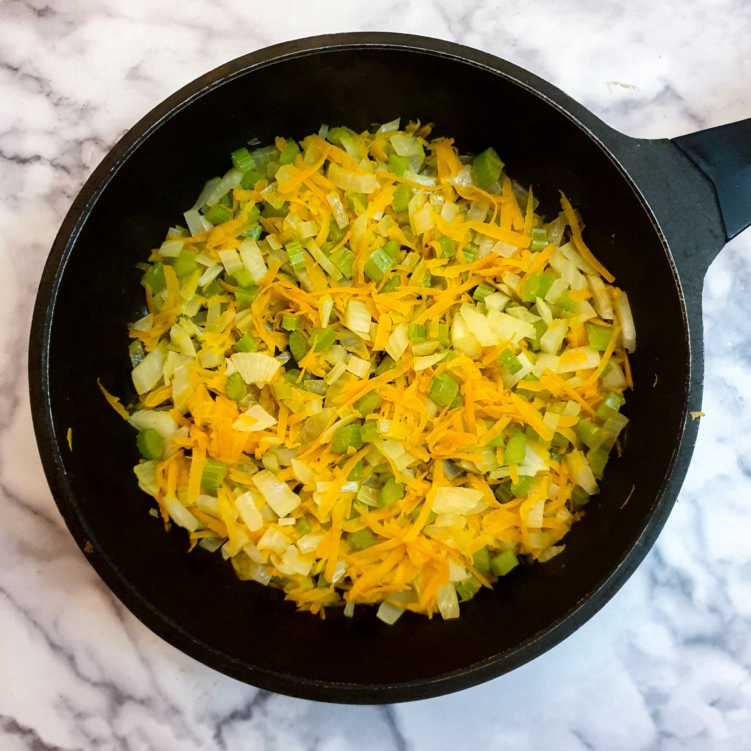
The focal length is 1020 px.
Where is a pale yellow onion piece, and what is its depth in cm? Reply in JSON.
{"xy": [256, 367], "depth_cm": 47.1}
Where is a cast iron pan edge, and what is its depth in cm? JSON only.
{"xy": [45, 417], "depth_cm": 42.7}
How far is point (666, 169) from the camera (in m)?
0.438
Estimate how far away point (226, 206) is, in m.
0.496
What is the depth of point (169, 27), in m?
0.515
